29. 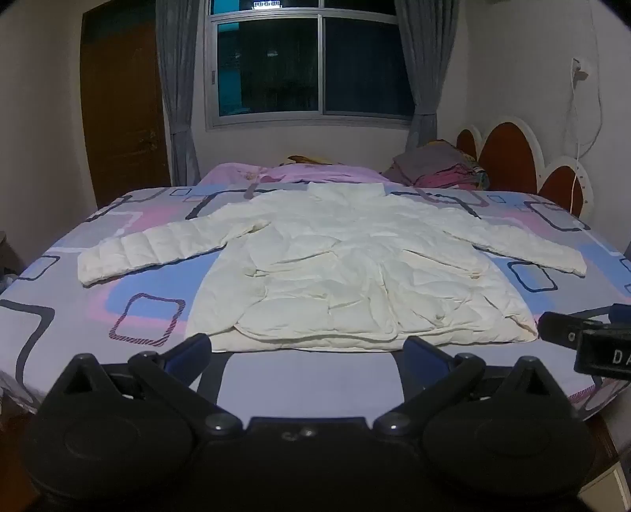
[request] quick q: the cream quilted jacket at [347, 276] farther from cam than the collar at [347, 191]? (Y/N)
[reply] N.
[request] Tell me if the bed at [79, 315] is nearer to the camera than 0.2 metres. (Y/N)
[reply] N.
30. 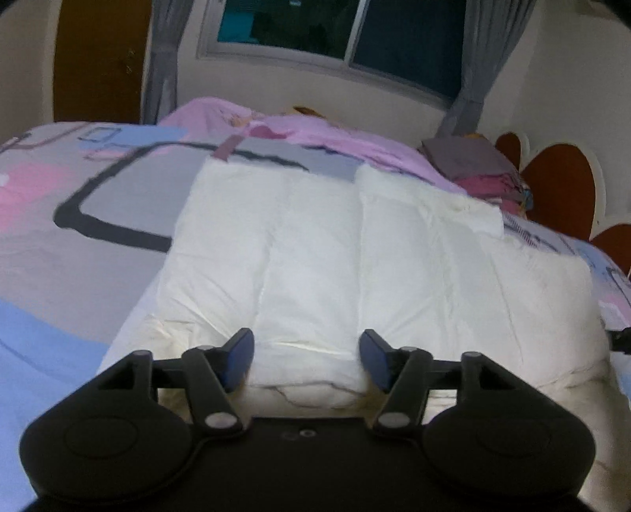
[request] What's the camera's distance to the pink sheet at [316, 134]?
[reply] 0.58 metres.
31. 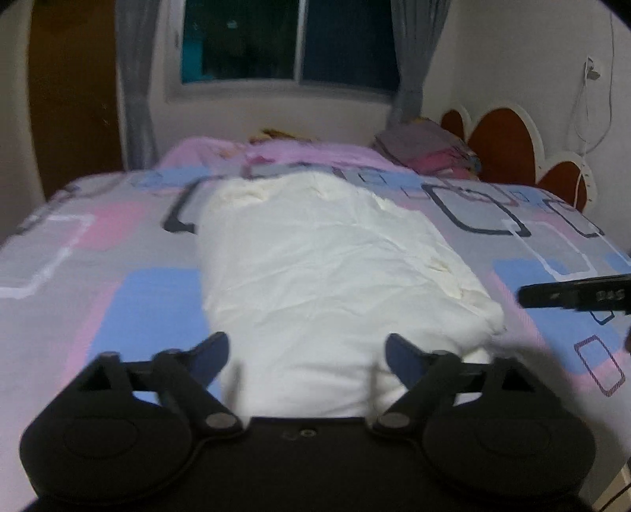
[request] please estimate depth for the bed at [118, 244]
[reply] 0.38 metres.
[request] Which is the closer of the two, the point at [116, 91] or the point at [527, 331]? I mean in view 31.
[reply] The point at [527, 331].
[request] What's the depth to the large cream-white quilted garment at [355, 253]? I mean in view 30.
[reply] 0.21 metres.
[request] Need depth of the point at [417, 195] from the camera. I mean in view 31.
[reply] 0.65 metres.
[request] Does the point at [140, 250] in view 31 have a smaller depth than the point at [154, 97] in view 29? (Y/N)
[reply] Y.
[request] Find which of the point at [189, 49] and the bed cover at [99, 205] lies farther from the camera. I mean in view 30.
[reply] The point at [189, 49].
